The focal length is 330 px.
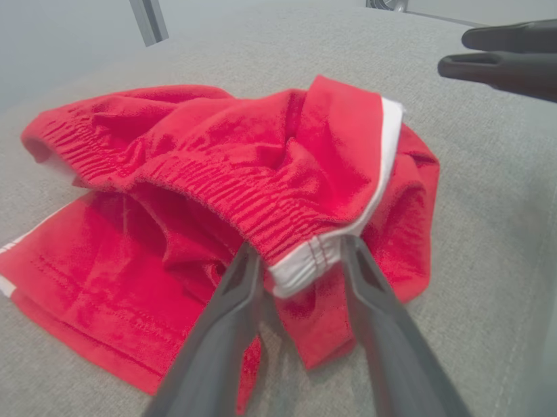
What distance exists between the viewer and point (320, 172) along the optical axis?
0.409 feet

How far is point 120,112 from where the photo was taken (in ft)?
0.57

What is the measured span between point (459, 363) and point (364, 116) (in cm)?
12.2

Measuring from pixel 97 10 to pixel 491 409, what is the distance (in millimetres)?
784

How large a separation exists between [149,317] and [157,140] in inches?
3.10

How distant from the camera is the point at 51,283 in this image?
0.16m

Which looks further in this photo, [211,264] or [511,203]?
[511,203]

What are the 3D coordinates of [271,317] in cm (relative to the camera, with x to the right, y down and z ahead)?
(-0.3, 5.1, 15.5)

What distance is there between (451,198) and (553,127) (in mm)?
144

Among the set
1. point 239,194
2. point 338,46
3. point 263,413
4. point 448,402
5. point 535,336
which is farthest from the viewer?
point 338,46

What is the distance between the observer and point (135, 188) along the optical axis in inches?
5.61

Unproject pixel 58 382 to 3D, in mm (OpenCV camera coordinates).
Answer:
(-90, 72, 139)

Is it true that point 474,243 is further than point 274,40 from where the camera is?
No

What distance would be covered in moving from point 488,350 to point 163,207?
16.6 centimetres

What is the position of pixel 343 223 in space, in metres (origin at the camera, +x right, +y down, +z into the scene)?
(0.021, 0.005, 0.106)

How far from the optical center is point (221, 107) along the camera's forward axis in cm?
16.1

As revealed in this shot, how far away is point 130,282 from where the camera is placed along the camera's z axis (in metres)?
0.16

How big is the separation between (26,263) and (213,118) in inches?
4.38

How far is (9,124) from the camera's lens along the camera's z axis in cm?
30.5

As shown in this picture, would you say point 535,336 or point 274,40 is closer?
point 535,336

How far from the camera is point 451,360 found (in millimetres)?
146

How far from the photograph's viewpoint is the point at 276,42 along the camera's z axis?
1.315 ft

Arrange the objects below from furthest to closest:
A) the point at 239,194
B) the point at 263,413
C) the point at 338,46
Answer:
1. the point at 338,46
2. the point at 263,413
3. the point at 239,194
